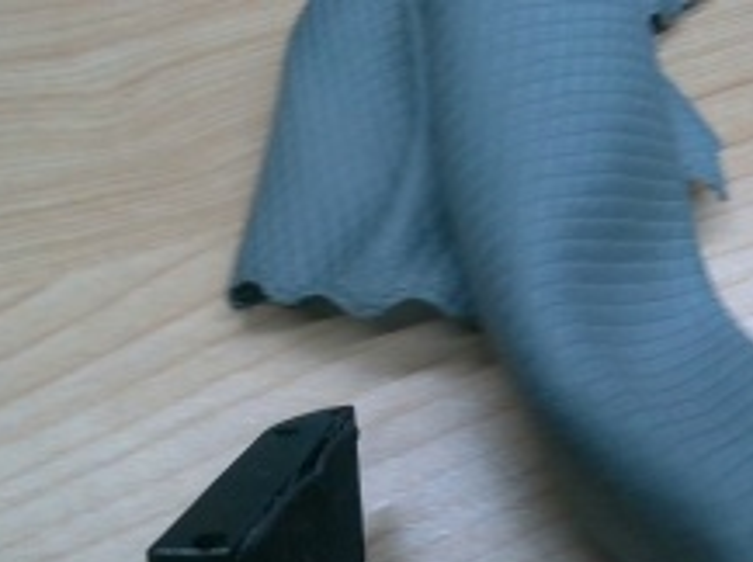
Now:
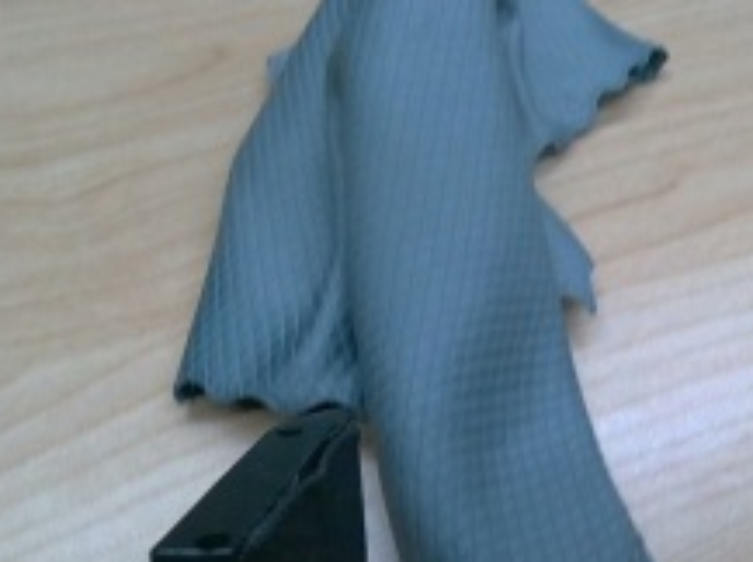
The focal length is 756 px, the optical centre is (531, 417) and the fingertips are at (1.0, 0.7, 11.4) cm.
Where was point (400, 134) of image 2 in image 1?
out of view
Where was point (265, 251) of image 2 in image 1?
[330, 130]
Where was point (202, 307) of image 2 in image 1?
[258, 198]
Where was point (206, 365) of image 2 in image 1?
[265, 263]
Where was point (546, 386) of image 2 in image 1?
[675, 280]
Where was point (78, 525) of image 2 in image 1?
[119, 451]
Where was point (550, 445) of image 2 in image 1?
[686, 341]
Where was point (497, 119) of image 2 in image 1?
out of view
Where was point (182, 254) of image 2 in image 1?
[234, 148]
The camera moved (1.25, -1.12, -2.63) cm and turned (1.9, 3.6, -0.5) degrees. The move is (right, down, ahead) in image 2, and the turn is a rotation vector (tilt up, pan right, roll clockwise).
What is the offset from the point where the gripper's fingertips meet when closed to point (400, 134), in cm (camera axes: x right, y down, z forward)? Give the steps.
Same point in image 1: out of view, so can't triangulate
Depth by eye ≈ 15.3 cm
Right of the camera = (x - centre x) * depth / focal length = (400 - 531) * 15.3 / 756 = -2.7 cm
Down from the camera = (y - centre y) * depth / focal length = (134 - 417) * 15.3 / 756 = -5.7 cm
From the fingertips = (right, down, depth) - fingertips = (-2.7, -5.7, 15.3) - (1.0, 0.7, 11.4) = (-3.7, -6.4, 3.9) cm
Between the fingers? no
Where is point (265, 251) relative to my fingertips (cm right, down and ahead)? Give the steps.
Same point in image 1: (330, 130)
Lens distortion: small
With the camera's turn undone = (330, 130) rotated by (-1.9, -3.6, 0.5) degrees = (283, 151)
Disparity in y = 151 - 251 = -100 px
Pixels from centre = 151 - 417 = -266 px
Depth = (focal length * move down - pixels from centre * move ahead) / disparity = (756 * (-1.12) - (-266) * (-2.63)) / (-100) = (-846.72 - 699.58) / (-100) = -1546.3 / (-100) = 15.5 cm
Right of the camera = (x - centre x) * depth / focal length = (265 - 531) * 15.5 / 756 = -5.5 cm
Down from the camera = (y - centre y) * depth / focal length = (251 - 417) * 15.5 / 756 = -3.4 cm
From the fingertips = (right, down, depth) - fingertips = (-5.5, -3.4, 15.5) - (1.0, 0.7, 11.4) = (-6.5, -4.1, 4.1) cm
Between the fingers? no
